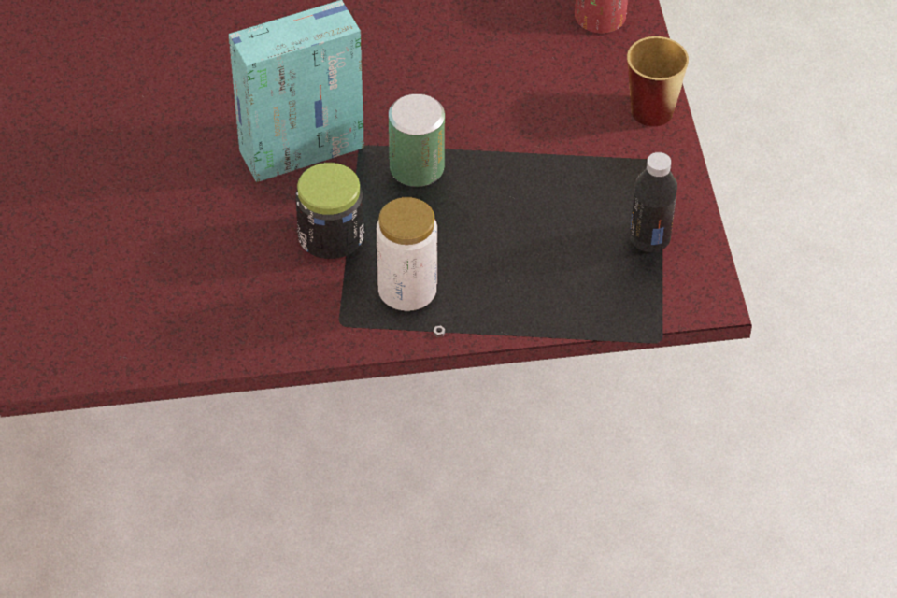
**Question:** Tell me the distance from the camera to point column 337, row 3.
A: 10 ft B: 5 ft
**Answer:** A: 10 ft

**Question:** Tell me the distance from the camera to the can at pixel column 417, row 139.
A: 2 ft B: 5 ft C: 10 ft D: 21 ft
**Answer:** C: 10 ft

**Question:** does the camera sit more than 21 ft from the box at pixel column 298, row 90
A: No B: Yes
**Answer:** A: No

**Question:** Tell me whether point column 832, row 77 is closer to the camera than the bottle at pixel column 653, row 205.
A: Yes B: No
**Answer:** B: No

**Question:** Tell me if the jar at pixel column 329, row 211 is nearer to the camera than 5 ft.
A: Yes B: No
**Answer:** B: No

